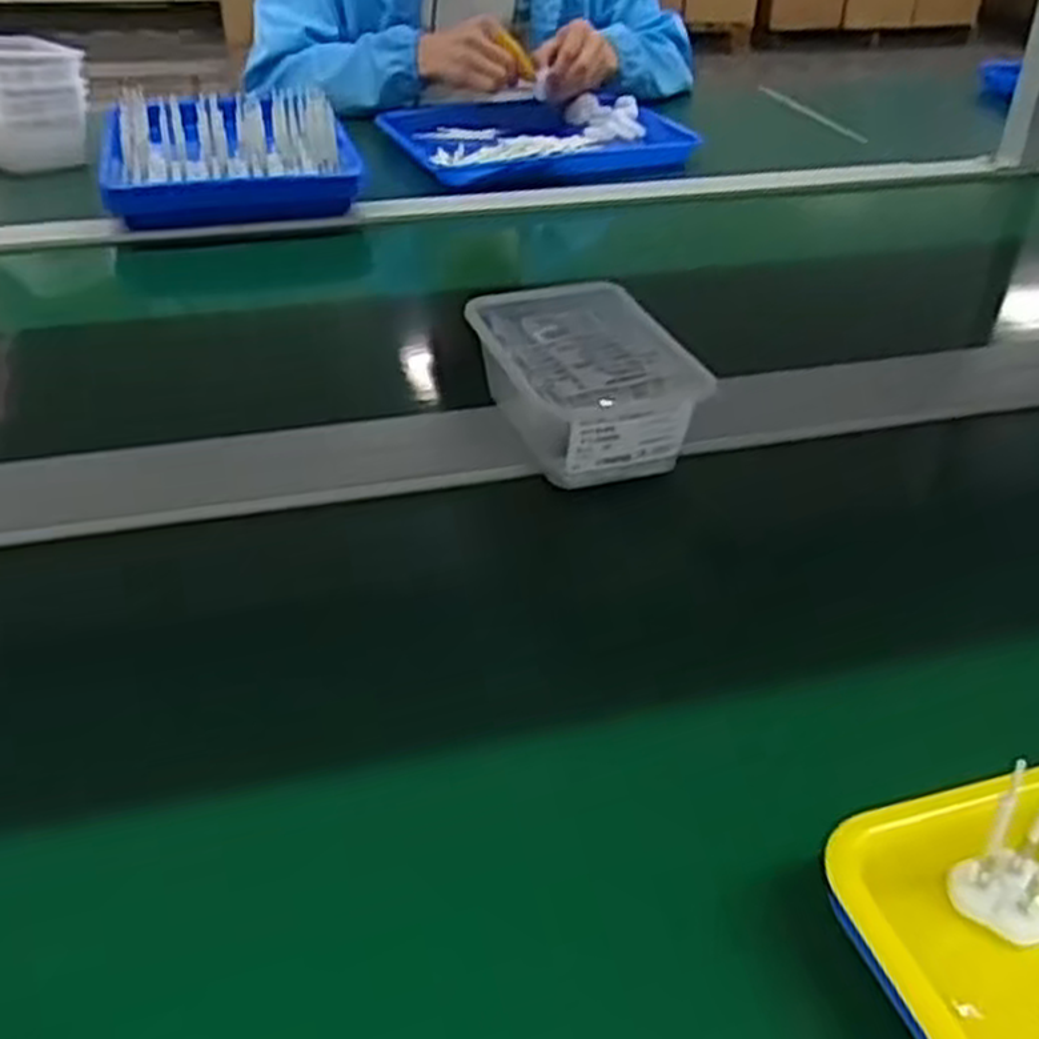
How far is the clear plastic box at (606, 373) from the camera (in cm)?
69.9
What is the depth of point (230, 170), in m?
1.010
